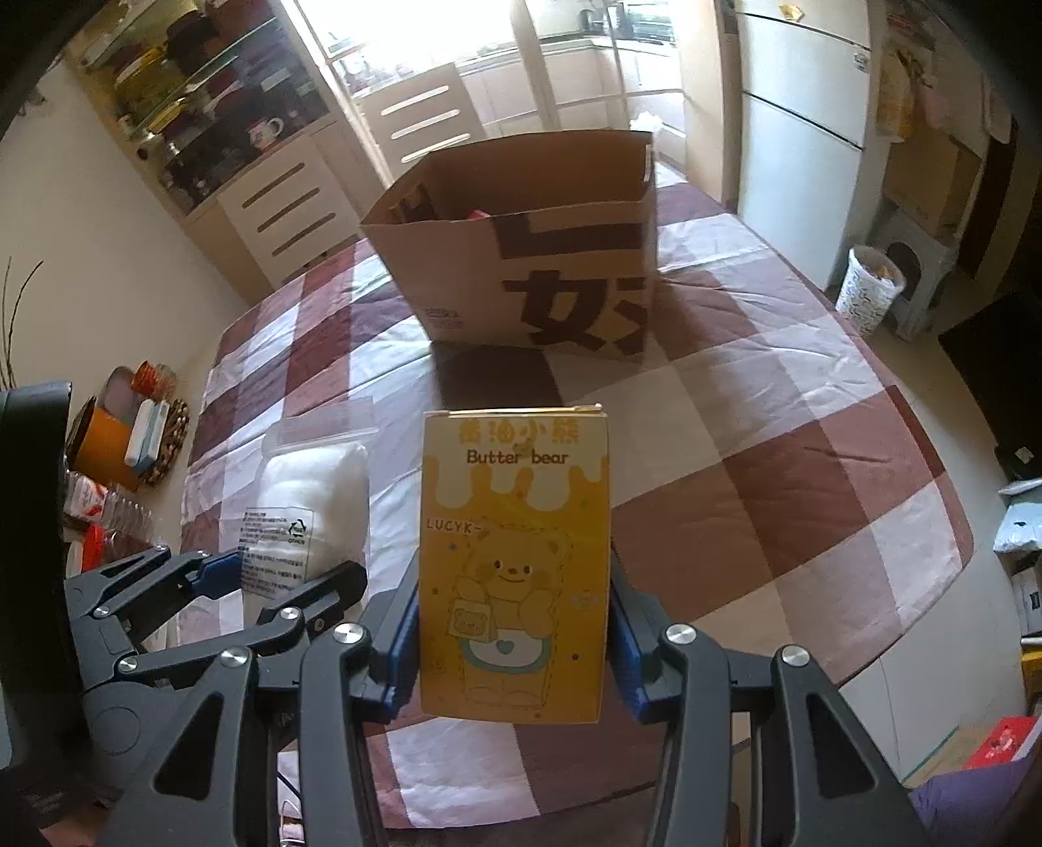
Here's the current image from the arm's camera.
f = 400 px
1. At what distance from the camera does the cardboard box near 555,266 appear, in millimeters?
Depth: 262 millimeters.
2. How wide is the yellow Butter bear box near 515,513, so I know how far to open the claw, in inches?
That'd be about 1.8 inches.
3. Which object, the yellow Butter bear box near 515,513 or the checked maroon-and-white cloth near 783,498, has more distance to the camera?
The checked maroon-and-white cloth.
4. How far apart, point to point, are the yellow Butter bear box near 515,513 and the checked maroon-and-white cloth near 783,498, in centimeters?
approx 26.9 centimeters
